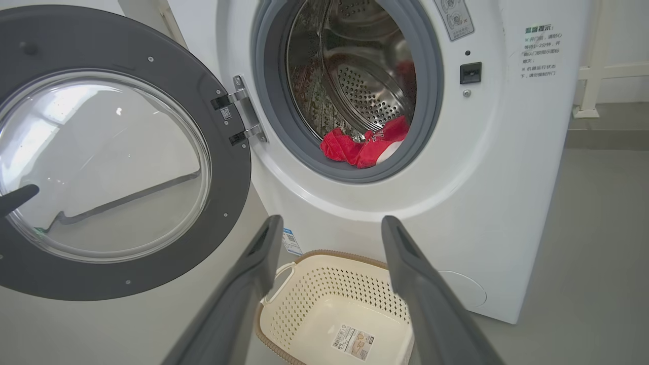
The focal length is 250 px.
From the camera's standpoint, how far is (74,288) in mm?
350

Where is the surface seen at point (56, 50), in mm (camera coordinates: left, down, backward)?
(344, -168, -297)

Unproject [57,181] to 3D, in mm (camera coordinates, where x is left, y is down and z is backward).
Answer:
(364, 1, -321)

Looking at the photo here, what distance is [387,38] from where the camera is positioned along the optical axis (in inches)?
22.67

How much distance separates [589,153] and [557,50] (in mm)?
800

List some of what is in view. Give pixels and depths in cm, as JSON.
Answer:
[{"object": "printed notice", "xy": [540, 51], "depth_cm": 21.5}, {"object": "washing machine", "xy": [506, 178], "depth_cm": 29.1}]

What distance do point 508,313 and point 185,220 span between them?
0.579m

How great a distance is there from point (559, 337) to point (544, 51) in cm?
45.8

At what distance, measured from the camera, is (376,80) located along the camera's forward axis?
25.80 inches

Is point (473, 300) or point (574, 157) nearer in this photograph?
point (473, 300)

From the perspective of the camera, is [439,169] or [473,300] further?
[473,300]

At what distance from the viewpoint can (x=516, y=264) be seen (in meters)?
0.346

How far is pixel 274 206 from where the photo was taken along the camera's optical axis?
2.050ft

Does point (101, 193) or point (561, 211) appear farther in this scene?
point (561, 211)

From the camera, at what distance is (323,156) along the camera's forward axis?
50.1 cm

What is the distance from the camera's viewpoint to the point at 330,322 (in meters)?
0.524

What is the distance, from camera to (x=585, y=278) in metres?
0.452

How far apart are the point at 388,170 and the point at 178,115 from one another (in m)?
0.353
